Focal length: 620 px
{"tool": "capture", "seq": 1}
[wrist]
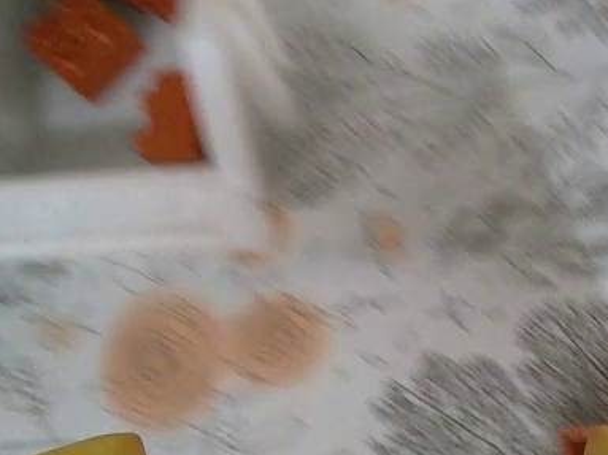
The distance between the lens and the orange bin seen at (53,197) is 7.8 in.
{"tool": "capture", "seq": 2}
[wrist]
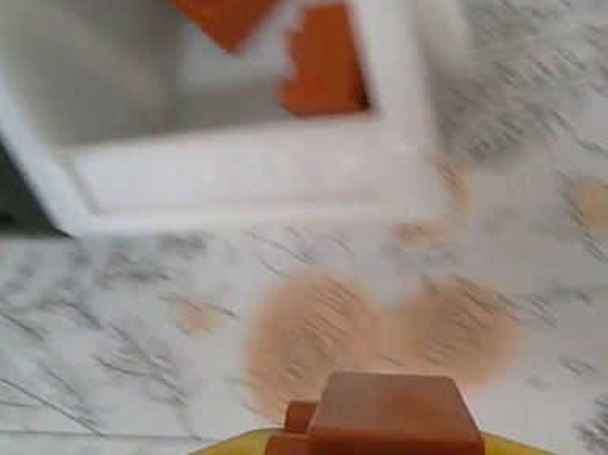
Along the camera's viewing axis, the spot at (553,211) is 6.3 in out.
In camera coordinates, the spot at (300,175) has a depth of 6.1 in.
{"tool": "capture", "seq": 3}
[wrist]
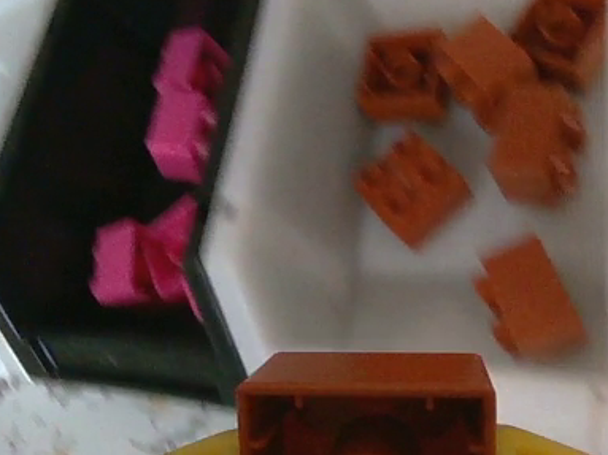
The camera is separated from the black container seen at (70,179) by 10.9 in.
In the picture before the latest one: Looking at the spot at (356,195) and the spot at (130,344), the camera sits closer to the spot at (356,195).
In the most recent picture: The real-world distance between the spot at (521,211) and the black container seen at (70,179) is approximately 7.5 in.
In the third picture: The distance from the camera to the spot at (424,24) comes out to 10.0 in.
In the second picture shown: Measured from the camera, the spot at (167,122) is 8.8 in away.
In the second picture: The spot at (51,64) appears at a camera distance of 7.1 in.
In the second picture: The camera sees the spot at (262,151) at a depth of 6.1 in.
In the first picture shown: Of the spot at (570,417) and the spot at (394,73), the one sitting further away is the spot at (394,73).
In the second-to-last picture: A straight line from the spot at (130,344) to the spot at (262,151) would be 3.8 in long.
